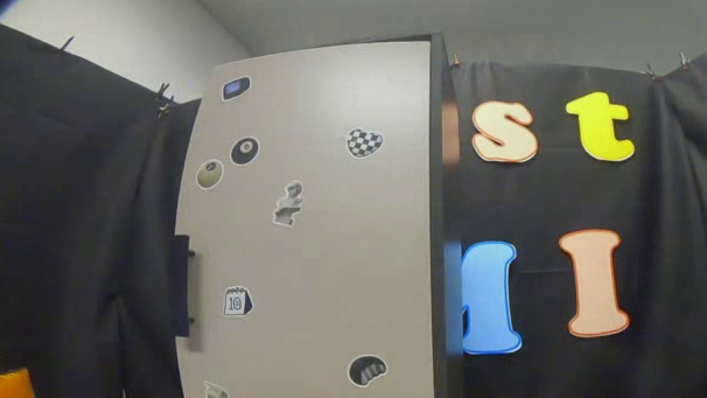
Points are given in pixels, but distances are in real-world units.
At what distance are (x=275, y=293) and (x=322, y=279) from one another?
0.058m

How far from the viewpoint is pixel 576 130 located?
2.990ft

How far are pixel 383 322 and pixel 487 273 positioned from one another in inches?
22.35

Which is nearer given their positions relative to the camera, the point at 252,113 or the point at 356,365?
the point at 356,365

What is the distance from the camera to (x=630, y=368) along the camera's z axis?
2.061ft

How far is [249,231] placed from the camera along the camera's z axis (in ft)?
1.391

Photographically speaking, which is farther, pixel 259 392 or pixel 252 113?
pixel 252 113

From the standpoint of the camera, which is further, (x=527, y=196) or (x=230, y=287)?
(x=527, y=196)

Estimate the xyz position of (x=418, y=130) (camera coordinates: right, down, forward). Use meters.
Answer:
(0.067, -0.087, 0.402)

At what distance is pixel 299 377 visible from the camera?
35.2 centimetres

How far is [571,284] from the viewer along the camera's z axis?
761mm

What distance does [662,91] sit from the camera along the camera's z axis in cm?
84.4

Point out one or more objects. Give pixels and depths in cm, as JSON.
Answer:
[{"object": "cabinet", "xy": [310, 279], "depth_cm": 38.3}]

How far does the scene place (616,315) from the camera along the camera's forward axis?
689mm

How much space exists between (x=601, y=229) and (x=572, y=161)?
229 millimetres

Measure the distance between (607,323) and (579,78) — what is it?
0.851 metres

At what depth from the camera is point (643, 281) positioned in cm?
69.8

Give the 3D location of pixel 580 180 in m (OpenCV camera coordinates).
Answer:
(0.587, -0.081, 0.854)
